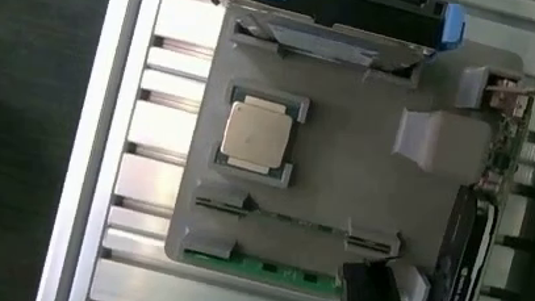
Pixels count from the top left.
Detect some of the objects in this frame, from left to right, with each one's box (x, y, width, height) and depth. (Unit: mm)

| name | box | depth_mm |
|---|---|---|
| green RAM stick | [184, 250, 155, 47] | 355 |
| gray plastic block | [393, 109, 99, 75] | 236 |
| gray plastic block | [455, 67, 35, 42] | 349 |

